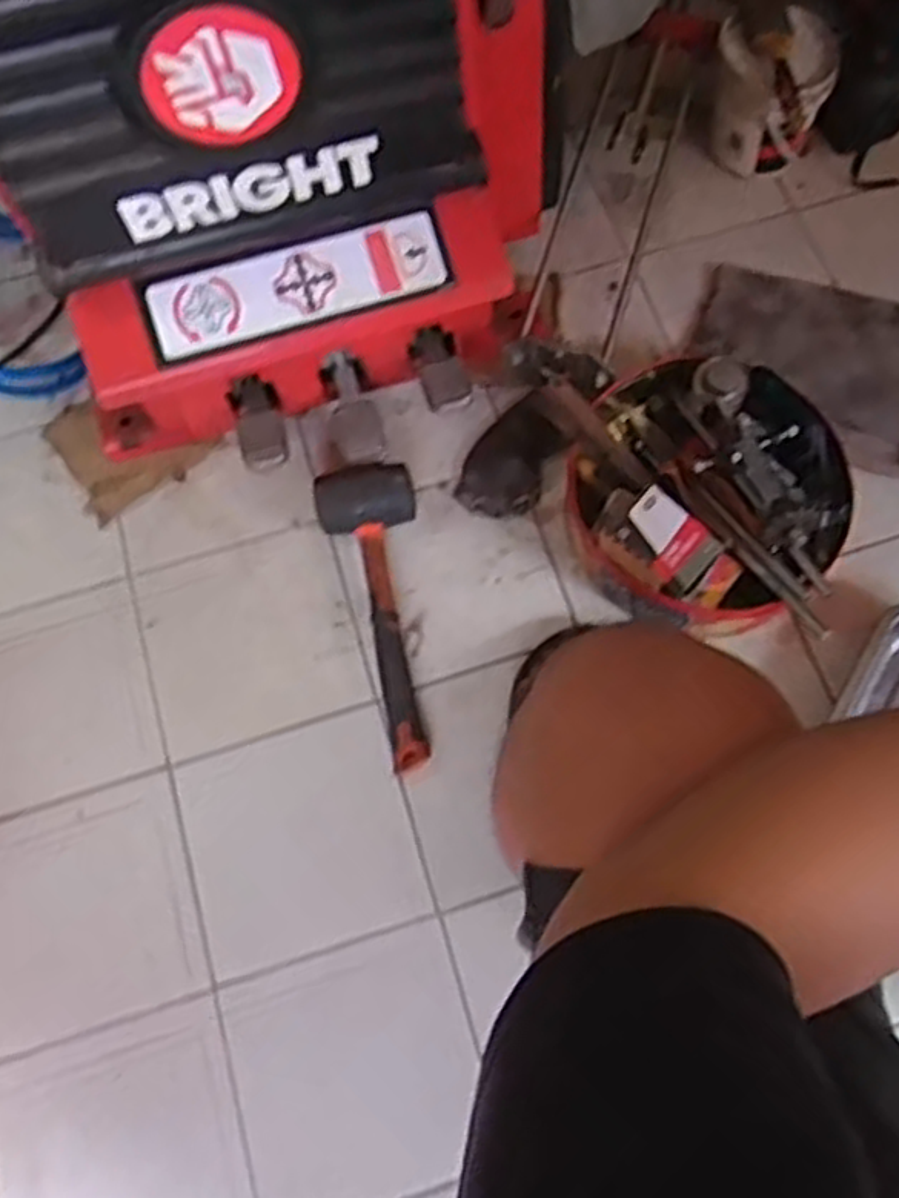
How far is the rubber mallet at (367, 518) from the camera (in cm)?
93.1
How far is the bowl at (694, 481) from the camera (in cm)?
94.1
